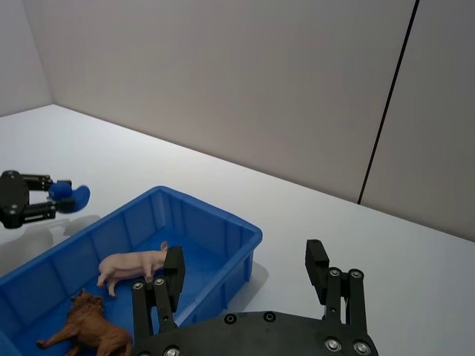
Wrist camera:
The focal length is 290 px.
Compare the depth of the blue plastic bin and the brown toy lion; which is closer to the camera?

The brown toy lion

